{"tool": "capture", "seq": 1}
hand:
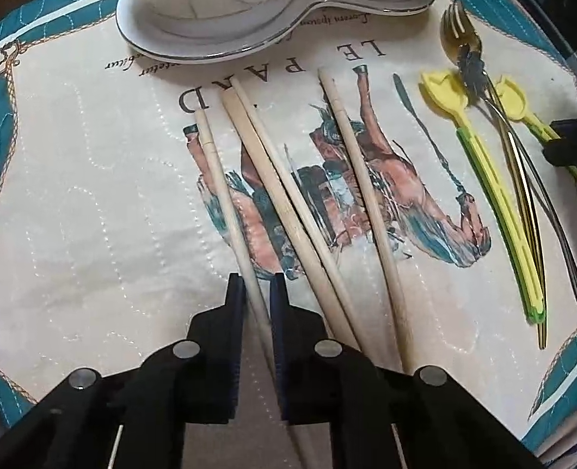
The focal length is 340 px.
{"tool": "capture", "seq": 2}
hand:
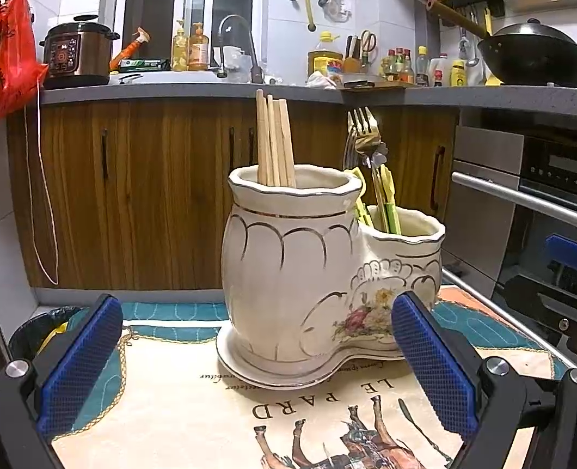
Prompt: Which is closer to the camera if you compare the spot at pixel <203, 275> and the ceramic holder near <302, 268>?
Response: ceramic holder near <302, 268>

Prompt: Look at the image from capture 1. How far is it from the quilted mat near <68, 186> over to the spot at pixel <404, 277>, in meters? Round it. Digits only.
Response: 0.15

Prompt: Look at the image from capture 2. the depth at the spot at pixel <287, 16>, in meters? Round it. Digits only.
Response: 1.40

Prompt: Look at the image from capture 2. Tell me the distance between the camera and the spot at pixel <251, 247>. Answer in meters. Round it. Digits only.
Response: 0.19

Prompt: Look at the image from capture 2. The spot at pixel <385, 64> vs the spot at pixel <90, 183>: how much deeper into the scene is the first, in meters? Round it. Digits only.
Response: 0.38

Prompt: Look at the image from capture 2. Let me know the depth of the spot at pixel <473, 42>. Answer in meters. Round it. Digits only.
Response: 1.06

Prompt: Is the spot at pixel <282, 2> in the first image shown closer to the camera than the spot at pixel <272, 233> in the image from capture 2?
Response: yes

